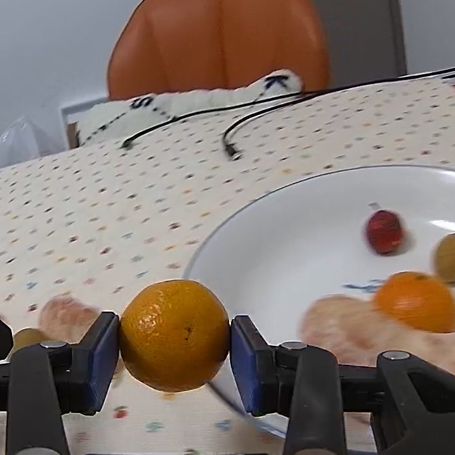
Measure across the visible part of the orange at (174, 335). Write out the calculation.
True span: about 3.2 cm
Opposite edges: (174, 280), (174, 391)
Span in the image = 391 - 280 = 111 px
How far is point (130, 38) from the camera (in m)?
0.98
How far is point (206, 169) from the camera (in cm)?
44.9
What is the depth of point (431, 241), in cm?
25.3
